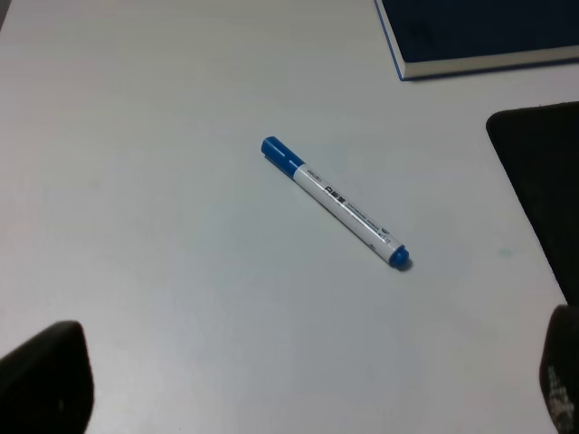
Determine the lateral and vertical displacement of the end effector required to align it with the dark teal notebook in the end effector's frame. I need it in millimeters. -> Right by 160 mm; up by 38 mm
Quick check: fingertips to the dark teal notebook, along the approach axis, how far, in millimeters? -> 406 mm
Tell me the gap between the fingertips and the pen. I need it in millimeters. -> 264 mm
